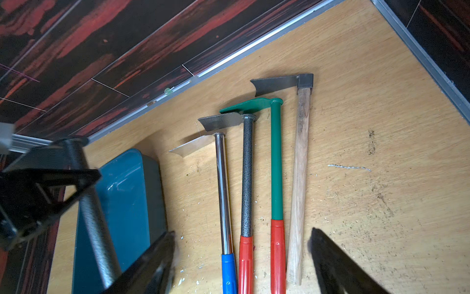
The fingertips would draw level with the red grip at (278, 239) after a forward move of 12.9 cm.
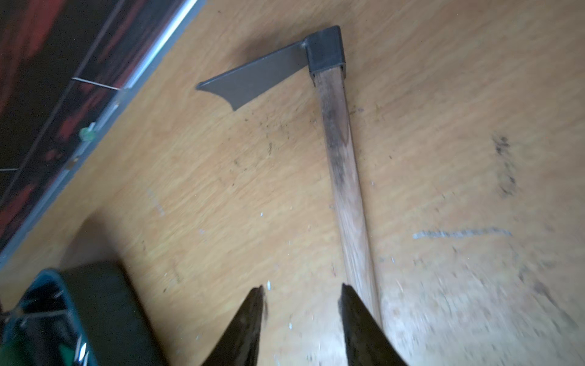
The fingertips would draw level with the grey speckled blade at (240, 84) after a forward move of 15.0 cm.
